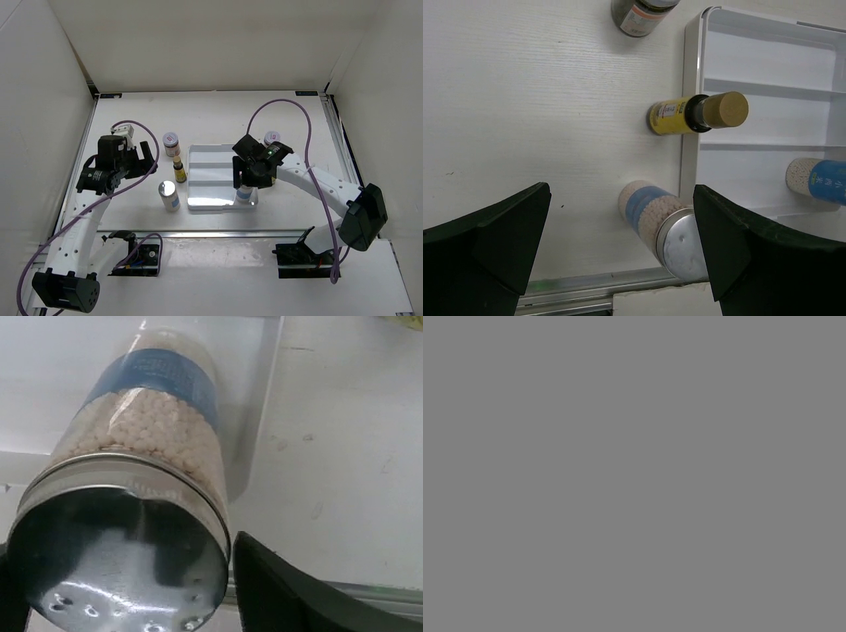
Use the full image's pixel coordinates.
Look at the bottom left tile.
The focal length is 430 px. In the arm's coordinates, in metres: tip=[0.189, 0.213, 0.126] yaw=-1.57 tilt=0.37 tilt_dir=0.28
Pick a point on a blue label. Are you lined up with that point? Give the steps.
Blue label: pixel (157, 373)
Spot straight below the gripper: (136, 541)
Offset right in the picture ≈ 0.003 m
Offset up in the picture ≈ 0.049 m
Picture right, in the arm's axes = (cos(yaw), sin(yaw)) = (cos(-1.57), sin(-1.57)) = (0.001, -1.000)
Picture up, in the arm's axes = (-sin(yaw), cos(yaw)) = (1.000, 0.001)
Move = offset right * picture right + offset up * picture up = 0.003 * (0.001, -1.000) + 0.049 * (1.000, 0.001) = (0.049, -0.003) m
Goal = tip + move = (0.189, 0.213) + (0.049, -0.003) = (0.238, 0.210) m
Distance to move = sqrt(0.049^2 + (-0.003)^2) = 0.049 m
Lined up (within 0.02 m)? 0.049 >= 0.02, so no
